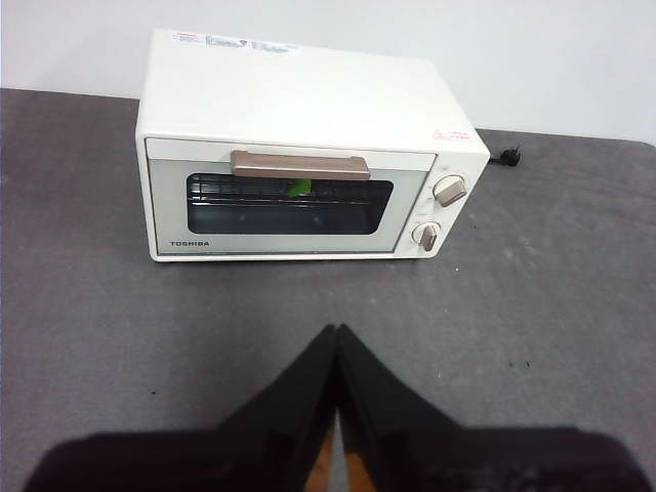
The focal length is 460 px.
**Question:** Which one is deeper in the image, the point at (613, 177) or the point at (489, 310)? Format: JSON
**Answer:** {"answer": "point at (613, 177)"}

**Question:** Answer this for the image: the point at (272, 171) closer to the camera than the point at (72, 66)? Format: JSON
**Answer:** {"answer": true}

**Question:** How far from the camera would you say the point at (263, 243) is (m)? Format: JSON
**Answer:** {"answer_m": 0.554}

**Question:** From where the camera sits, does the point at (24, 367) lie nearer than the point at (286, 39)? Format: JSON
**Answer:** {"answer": true}

